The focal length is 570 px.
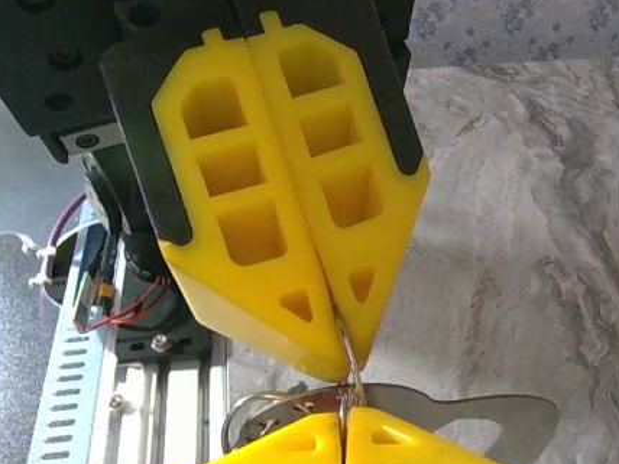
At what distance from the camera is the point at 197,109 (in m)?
0.102

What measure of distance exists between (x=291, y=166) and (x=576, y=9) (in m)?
0.736

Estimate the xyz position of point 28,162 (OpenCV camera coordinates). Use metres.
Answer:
(-0.276, -0.068, 0.566)

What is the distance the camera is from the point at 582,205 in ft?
1.686

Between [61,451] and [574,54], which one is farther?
[574,54]

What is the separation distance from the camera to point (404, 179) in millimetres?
102

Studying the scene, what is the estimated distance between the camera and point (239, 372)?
41.2cm

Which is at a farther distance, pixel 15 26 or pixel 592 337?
pixel 592 337

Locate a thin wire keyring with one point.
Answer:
[356,377]

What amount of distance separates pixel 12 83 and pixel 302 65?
0.201 ft

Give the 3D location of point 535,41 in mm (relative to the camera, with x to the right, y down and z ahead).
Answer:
(297, -251, 723)

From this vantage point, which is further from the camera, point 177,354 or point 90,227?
point 90,227

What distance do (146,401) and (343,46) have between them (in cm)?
35.4

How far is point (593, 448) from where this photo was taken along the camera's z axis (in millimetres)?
368

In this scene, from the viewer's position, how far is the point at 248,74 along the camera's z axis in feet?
0.333

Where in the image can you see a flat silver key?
(515, 422)

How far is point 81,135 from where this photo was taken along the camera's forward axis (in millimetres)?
148

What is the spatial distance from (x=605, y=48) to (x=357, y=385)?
0.803m

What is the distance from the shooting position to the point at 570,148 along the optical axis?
56.9 cm
